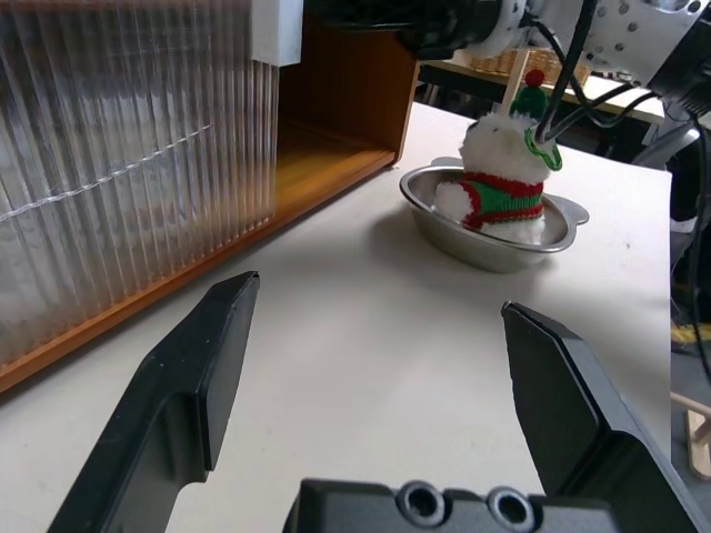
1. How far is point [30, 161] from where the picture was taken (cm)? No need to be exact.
18
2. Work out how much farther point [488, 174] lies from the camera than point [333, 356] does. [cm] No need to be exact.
9
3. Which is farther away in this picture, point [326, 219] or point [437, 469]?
point [326, 219]
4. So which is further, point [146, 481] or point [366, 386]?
point [366, 386]
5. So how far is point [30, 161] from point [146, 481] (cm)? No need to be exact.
17
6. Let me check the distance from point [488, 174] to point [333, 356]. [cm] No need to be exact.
20
